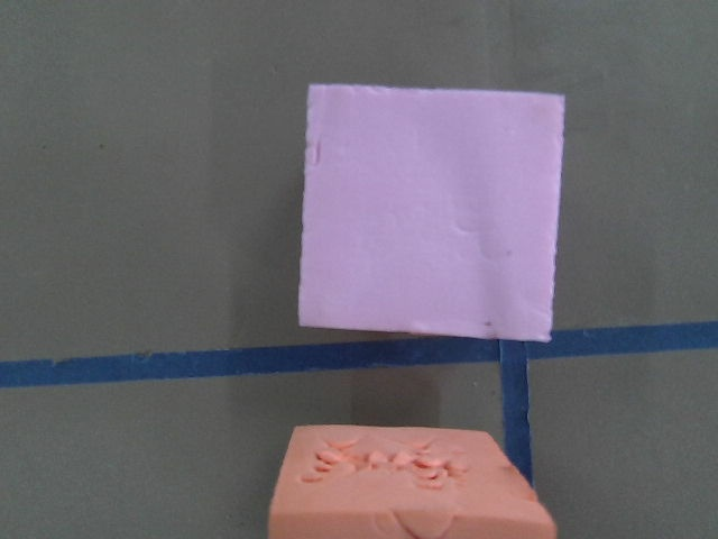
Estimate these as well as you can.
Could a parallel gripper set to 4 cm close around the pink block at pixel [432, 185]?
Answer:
No.
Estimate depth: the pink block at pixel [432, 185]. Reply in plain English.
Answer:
The pink block at pixel [432, 185] sits about 12.5 cm away.
